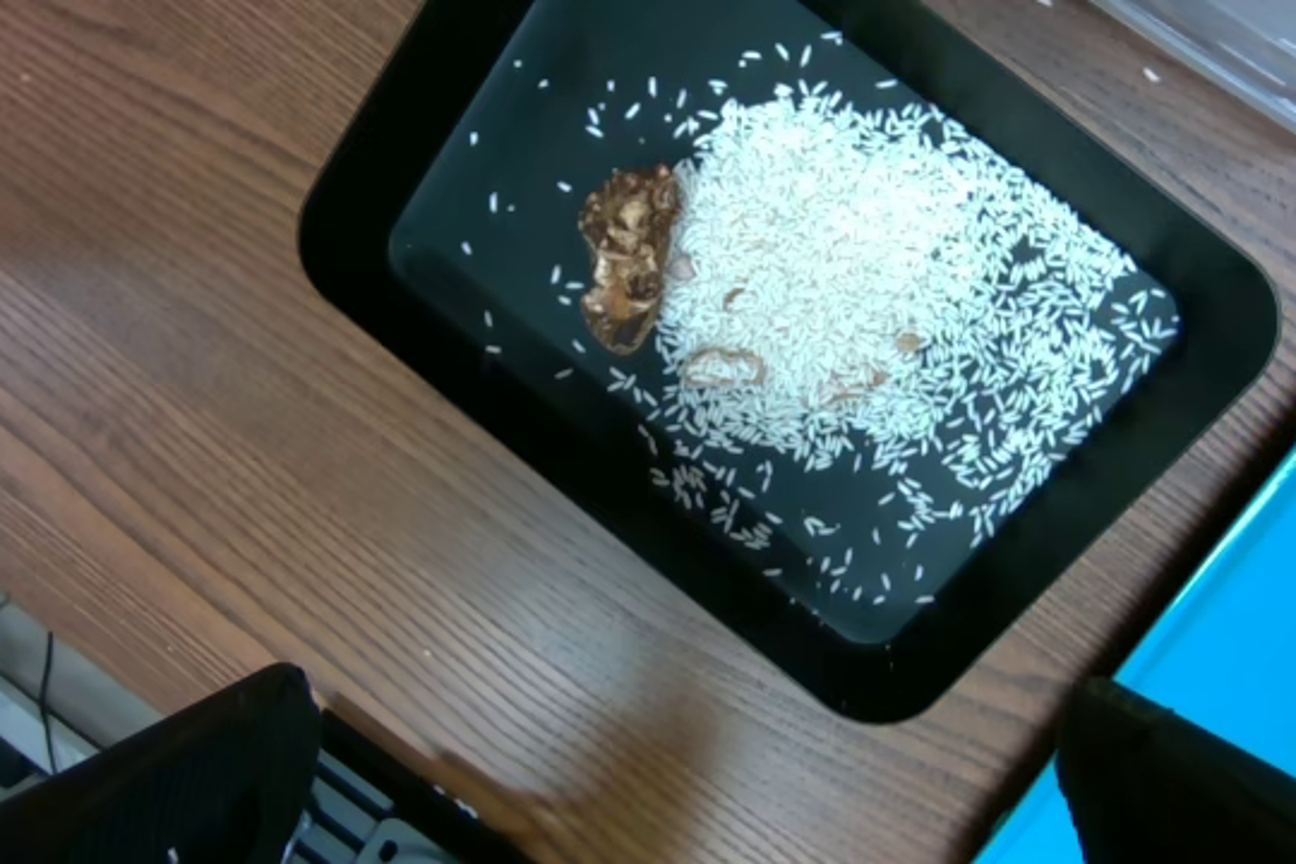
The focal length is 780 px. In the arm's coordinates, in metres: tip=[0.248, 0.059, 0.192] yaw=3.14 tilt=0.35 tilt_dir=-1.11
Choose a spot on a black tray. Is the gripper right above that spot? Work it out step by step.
Black tray: pixel (877, 658)
Going straight down, the gripper lands at: (774, 450)
Error right in the picture: about 0.040 m
Error up in the picture: about -0.077 m
Picture right, in the arm's axes = (cos(yaw), sin(yaw)) = (cos(3.14), sin(3.14)) = (-1.000, 0.002)
Picture up, in the arm's axes = (-sin(yaw), cos(yaw)) = (-0.002, -1.000)
Move = error right * picture right + error up * picture up = 0.040 * (-1.000, 0.002) + (-0.077) * (-0.002, -1.000) = (-0.040, 0.077) m
New position = tip + move = (0.248, 0.059) + (-0.040, 0.077) = (0.208, 0.136) m
Distance to move = sqrt((-0.040)^2 + 0.077^2) = 0.087 m
Lined up (within 0.02 m)? 0.087 >= 0.02, so no
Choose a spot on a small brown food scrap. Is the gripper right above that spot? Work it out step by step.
Small brown food scrap: pixel (632, 207)
Going straight down, the gripper lands at: (774, 450)
Error right in the picture: about -0.046 m
Error up in the picture: about 0.083 m
Picture right, in the arm's axes = (cos(yaw), sin(yaw)) = (cos(3.14), sin(3.14)) = (-1.000, 0.002)
Picture up, in the arm's axes = (-sin(yaw), cos(yaw)) = (-0.002, -1.000)
Move = error right * picture right + error up * picture up = -0.046 * (-1.000, 0.002) + 0.083 * (-0.002, -1.000) = (0.046, -0.083) m
New position = tip + move = (0.248, 0.059) + (0.046, -0.083) = (0.294, -0.024) m
Distance to move = sqrt(0.046^2 + (-0.083)^2) = 0.095 m
Lined up (within 0.02 m)? 0.095 >= 0.02, so no
